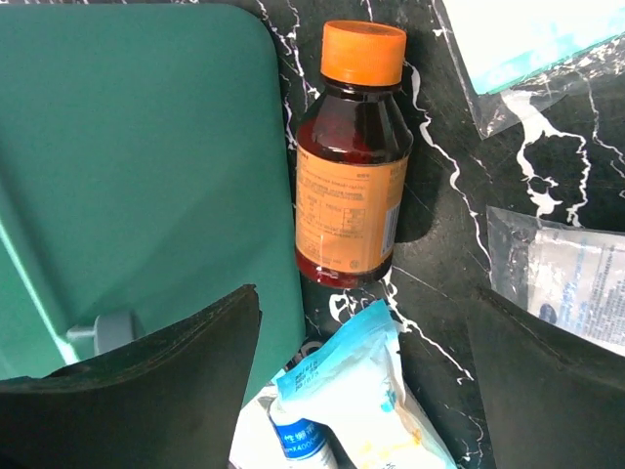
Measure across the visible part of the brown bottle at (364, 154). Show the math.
True size ≈ 4.0 cm
Endpoints: (298, 153), (408, 156)
Size in the image = √((408 - 298)² + (156 - 153)²) = 110 px
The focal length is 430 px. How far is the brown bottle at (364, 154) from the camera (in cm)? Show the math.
Depth = focal length × true size / size in the image = 430 × 4.0 / 110 = 15.6 cm
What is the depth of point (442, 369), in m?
0.229
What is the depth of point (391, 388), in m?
0.223
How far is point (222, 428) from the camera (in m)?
0.110
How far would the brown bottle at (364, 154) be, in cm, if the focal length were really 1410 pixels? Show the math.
Depth = focal length × true size / size in the image = 1410 × 4.0 / 110 = 51.3 cm
